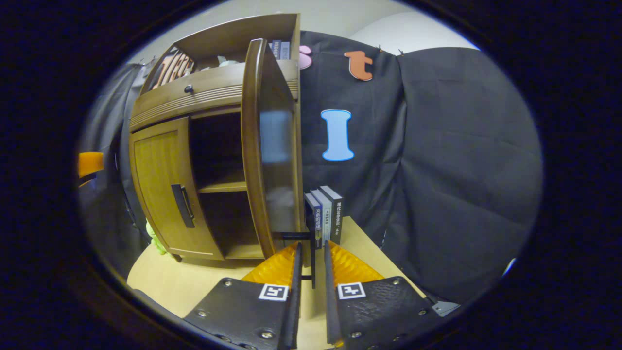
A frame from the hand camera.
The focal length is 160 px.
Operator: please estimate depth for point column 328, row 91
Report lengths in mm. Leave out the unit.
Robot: 180
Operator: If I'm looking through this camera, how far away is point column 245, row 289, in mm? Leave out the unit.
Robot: 48
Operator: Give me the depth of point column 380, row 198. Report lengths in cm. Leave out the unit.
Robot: 23.9
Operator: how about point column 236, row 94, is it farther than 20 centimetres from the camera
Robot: no
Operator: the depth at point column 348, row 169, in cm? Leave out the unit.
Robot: 21.4
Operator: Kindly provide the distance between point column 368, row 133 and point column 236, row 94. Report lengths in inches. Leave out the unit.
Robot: 7.2
